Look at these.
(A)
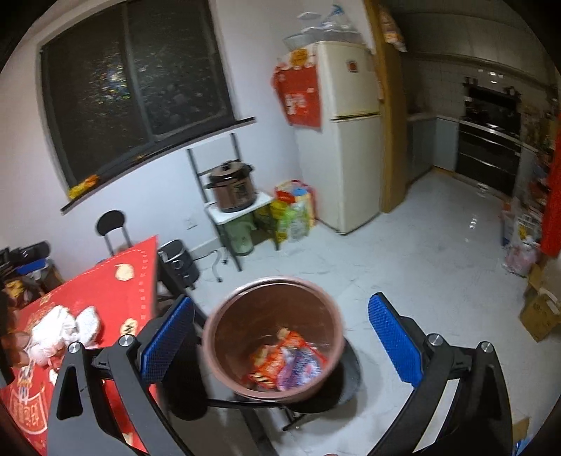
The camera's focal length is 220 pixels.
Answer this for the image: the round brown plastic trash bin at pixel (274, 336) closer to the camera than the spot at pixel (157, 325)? no
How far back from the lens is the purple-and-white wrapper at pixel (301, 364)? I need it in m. It's roughly 0.431 metres from the lens.
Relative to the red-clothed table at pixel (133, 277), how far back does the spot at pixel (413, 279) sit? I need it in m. The gap is 0.640 metres.
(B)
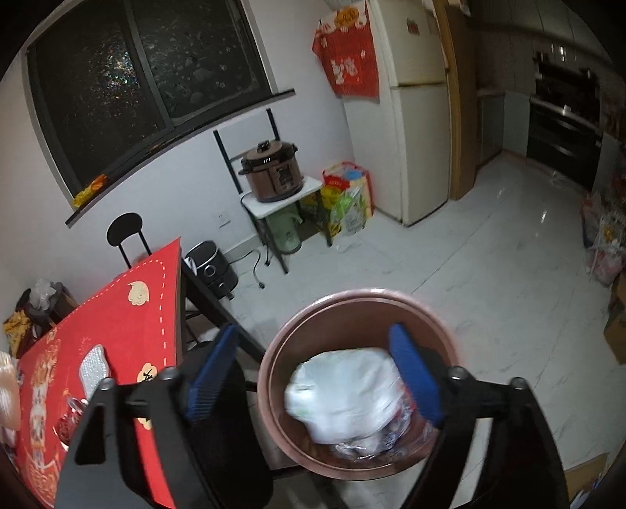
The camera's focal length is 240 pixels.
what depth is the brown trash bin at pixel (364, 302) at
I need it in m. It's roughly 0.335 metres from the lens.
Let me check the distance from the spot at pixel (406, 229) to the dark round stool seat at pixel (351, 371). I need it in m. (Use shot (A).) About 1.380 metres, straight-line.
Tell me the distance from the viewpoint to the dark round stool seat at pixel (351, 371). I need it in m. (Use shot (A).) Looks like 0.466 metres.
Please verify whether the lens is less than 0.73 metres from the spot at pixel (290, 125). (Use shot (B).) no
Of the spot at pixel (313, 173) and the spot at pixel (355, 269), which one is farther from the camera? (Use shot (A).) The spot at pixel (313, 173).
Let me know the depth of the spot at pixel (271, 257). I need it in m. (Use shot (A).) Approximately 1.562 metres.
